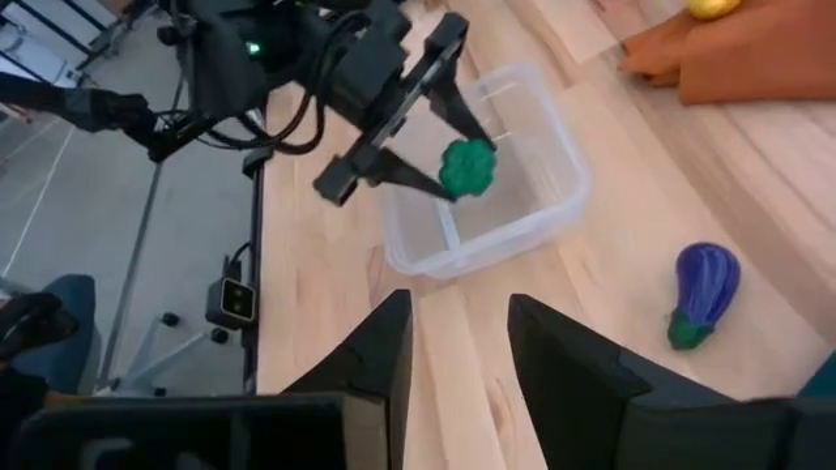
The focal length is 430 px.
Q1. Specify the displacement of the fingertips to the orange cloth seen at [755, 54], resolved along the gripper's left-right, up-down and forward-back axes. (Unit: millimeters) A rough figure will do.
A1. 246 right, 76 up, 252 forward

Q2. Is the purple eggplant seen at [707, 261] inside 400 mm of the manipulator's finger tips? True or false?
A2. true

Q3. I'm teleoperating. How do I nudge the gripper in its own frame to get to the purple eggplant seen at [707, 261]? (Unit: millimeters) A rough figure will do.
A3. 179 right, 54 down, 157 forward

